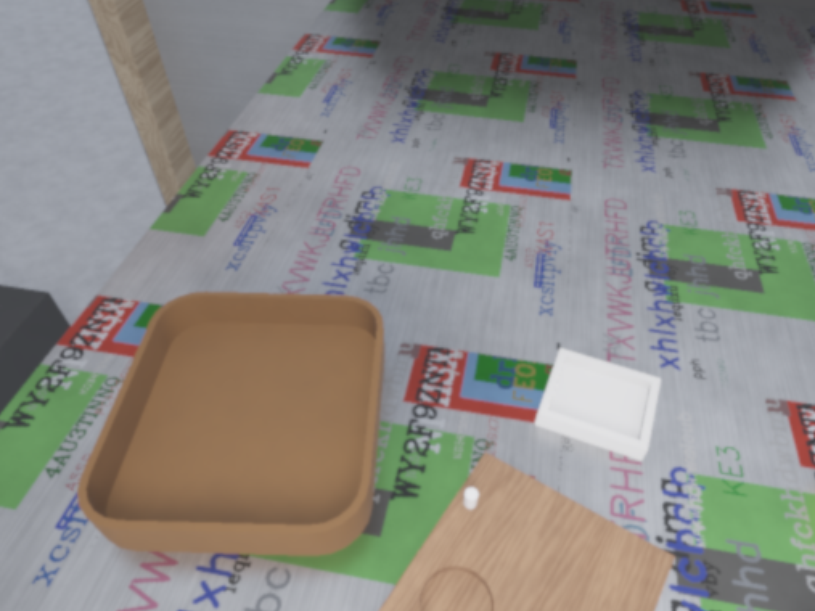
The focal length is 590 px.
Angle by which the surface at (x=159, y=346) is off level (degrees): 89
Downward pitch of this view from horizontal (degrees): 45
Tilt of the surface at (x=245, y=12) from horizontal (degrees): 90
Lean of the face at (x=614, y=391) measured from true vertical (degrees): 90
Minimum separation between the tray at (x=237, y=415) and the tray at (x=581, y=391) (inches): 4.3
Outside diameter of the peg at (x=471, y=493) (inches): 0.3
